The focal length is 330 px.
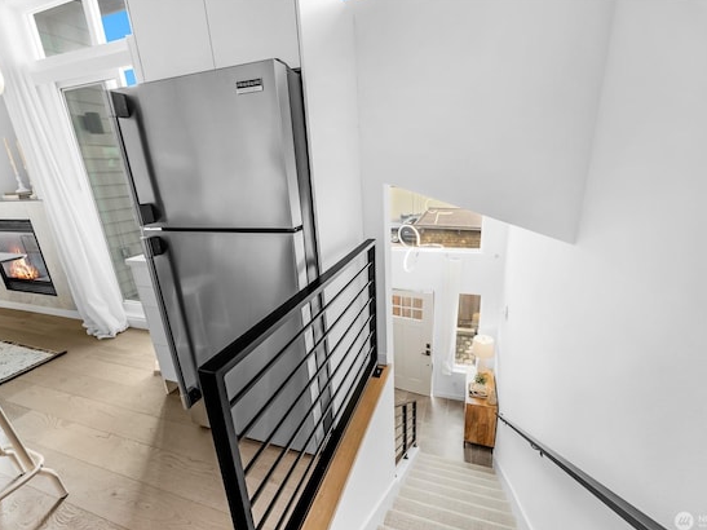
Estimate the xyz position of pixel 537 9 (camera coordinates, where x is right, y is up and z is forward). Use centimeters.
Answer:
(87, 121, 158)

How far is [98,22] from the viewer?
2775mm

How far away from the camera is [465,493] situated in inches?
124

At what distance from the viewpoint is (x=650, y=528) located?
927 millimetres

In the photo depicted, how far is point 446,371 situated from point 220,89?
5122 mm

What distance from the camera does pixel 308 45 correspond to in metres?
1.38

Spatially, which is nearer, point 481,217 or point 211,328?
point 211,328

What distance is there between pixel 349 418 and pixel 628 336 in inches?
51.5

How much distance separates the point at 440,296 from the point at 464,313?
2.41ft

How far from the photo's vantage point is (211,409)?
750 millimetres

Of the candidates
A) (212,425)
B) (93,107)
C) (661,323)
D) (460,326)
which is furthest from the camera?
(460,326)

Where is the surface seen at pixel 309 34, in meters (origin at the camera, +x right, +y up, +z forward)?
(-0.18, 0.95, 1.39)

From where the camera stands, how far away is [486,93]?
178 centimetres

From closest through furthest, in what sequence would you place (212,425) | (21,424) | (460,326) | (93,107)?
(212,425) < (21,424) < (93,107) < (460,326)

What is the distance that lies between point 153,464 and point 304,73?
7.16 ft

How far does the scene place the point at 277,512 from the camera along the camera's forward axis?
1.58 metres

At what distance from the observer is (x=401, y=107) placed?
1.99 meters

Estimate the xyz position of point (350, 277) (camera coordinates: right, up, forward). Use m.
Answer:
(-0.01, -0.07, 1.96)

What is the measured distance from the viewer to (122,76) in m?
2.82

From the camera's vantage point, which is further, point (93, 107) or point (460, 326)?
point (460, 326)

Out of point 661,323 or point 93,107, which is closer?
point 661,323

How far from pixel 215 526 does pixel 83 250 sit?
295 centimetres

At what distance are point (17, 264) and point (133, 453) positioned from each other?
3.54 m
